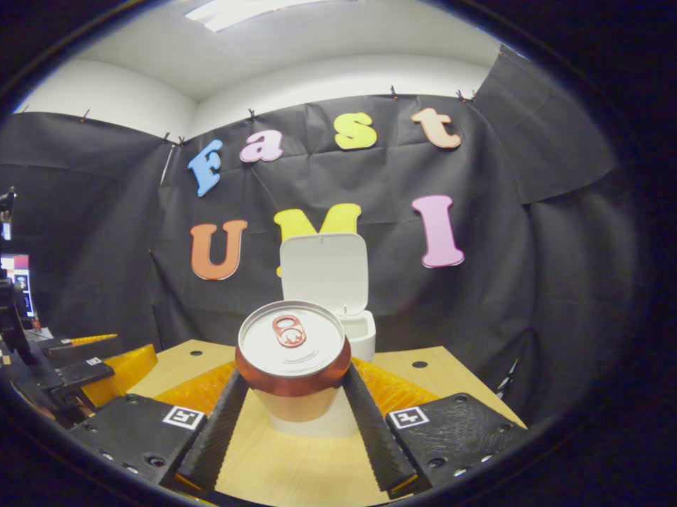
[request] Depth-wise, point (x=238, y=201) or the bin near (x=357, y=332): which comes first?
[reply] bin near (x=357, y=332)
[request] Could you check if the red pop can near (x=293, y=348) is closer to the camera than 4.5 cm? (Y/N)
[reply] N
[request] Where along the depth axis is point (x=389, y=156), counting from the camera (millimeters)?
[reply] 862
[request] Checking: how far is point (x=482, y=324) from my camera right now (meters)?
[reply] 0.738
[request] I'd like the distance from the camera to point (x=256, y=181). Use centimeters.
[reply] 93.1
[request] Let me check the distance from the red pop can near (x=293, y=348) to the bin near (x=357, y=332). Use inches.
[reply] 15.4
